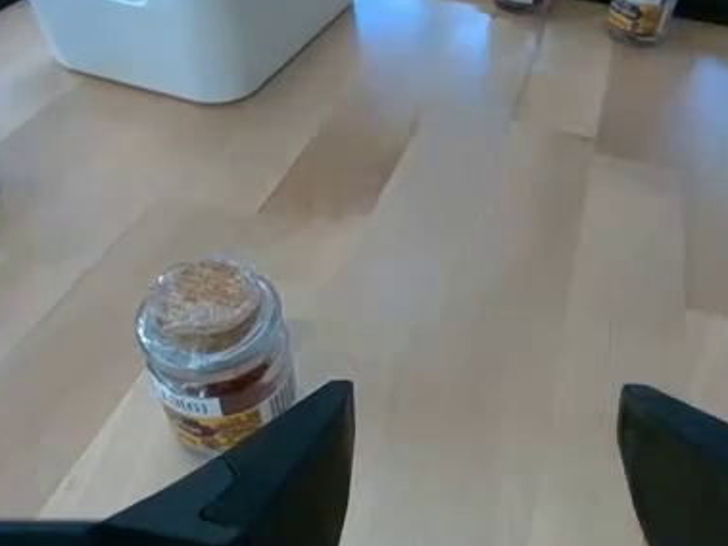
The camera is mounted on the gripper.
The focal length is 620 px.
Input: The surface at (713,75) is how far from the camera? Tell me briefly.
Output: The range from the camera to the surface at (713,75) is 38.2cm.
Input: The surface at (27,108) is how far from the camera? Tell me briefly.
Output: The range from the camera to the surface at (27,108) is 34.4cm.
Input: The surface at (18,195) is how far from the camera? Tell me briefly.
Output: The range from the camera to the surface at (18,195) is 29.4cm.
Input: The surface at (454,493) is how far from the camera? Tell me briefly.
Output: The range from the camera to the surface at (454,493) is 19.0cm.
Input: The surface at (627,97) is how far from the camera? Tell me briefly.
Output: The range from the camera to the surface at (627,97) is 36.1cm.
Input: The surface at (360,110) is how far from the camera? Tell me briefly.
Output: The range from the camera to the surface at (360,110) is 34.7cm.
